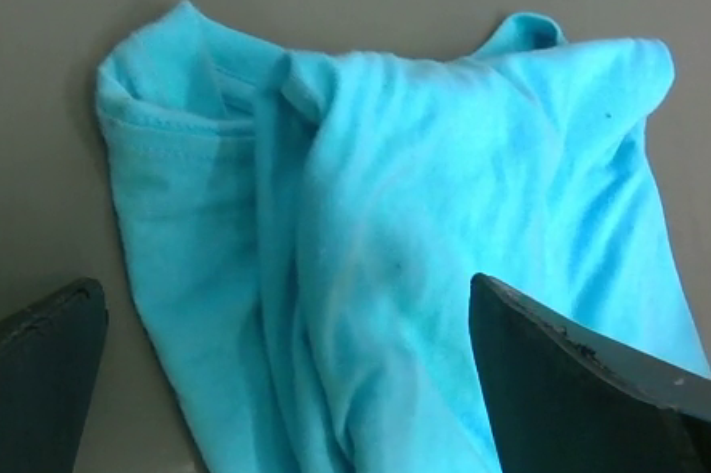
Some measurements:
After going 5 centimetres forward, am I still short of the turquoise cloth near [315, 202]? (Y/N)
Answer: N.
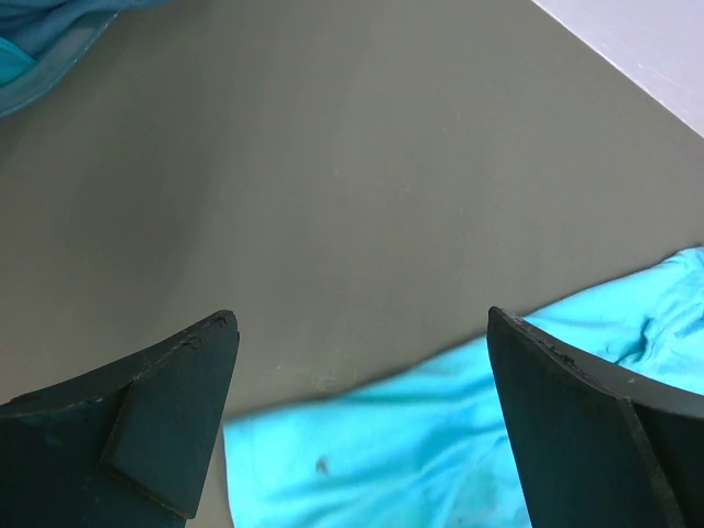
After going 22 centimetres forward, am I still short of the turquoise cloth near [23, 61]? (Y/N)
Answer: N.
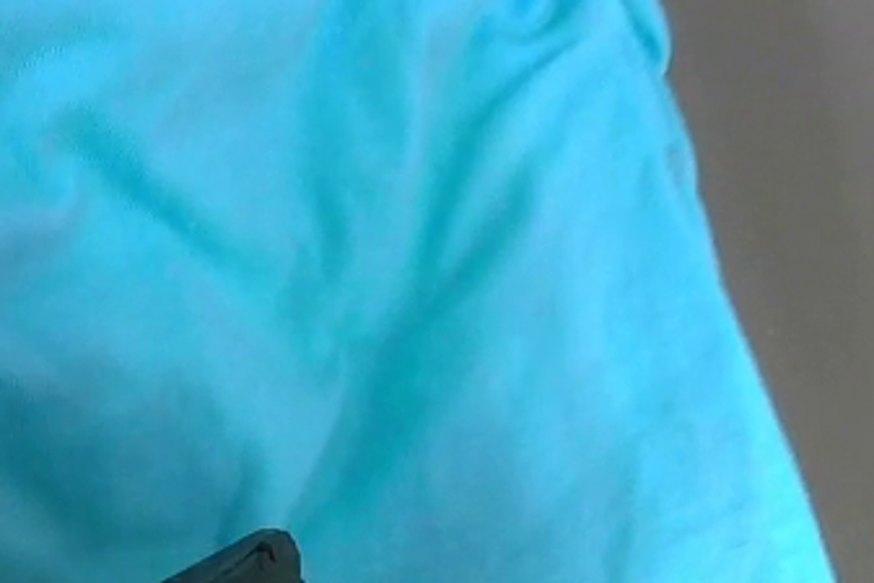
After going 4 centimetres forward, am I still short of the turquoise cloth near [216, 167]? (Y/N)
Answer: Y.
